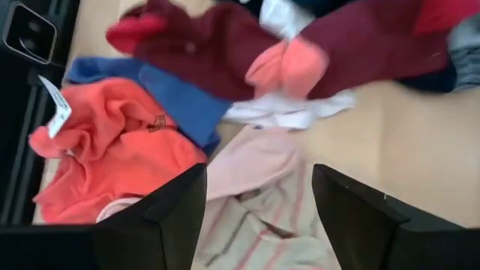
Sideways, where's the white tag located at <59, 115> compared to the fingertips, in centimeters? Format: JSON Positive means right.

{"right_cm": -15.8}

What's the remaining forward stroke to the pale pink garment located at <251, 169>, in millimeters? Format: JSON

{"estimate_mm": 92}

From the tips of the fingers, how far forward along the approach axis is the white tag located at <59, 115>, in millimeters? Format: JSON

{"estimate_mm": 93}

